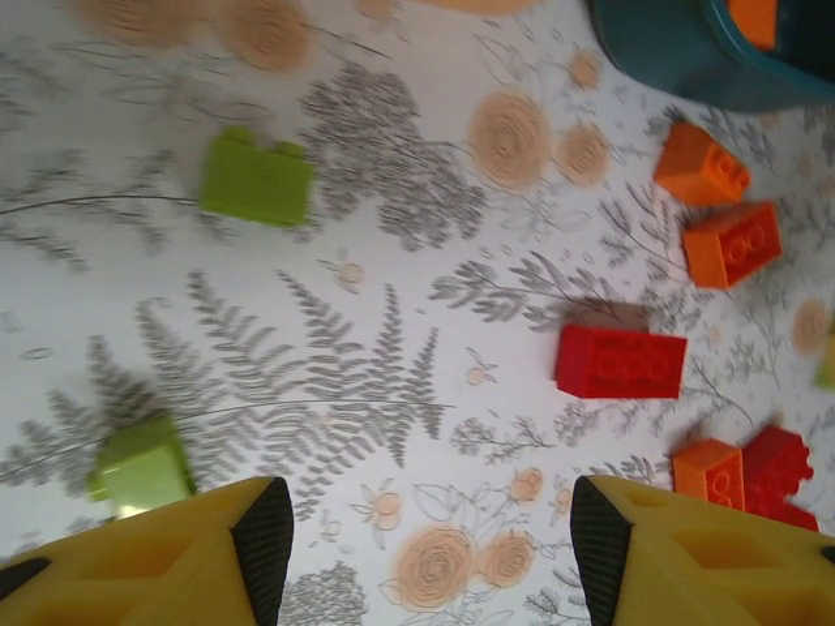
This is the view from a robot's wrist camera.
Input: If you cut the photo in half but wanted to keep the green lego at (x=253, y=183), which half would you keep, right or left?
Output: left
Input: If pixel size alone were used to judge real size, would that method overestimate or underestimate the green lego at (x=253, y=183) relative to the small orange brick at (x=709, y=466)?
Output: overestimate
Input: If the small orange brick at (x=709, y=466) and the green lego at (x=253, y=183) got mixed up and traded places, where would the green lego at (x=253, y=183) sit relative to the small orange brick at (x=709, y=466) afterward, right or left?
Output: right
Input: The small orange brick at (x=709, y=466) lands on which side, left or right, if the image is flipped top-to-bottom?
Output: right
